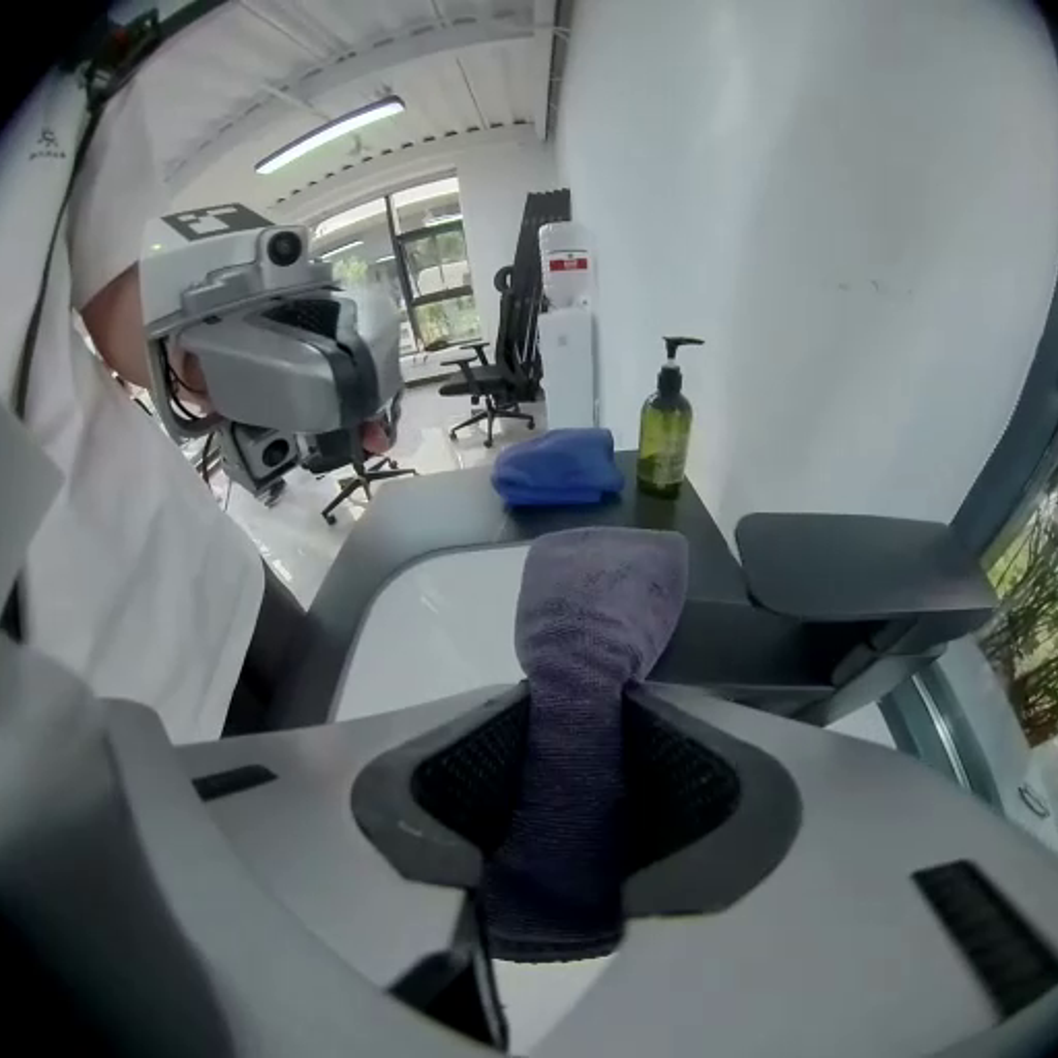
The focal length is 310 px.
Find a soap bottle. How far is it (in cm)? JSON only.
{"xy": [664, 441], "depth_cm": 34.2}
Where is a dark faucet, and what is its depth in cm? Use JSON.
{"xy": [864, 565], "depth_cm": 7.4}
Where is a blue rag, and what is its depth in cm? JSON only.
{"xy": [554, 470], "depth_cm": 37.0}
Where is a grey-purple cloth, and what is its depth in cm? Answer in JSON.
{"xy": [596, 623], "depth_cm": 10.1}
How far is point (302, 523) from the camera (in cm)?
178.1
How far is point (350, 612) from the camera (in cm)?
29.4
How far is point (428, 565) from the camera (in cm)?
34.5
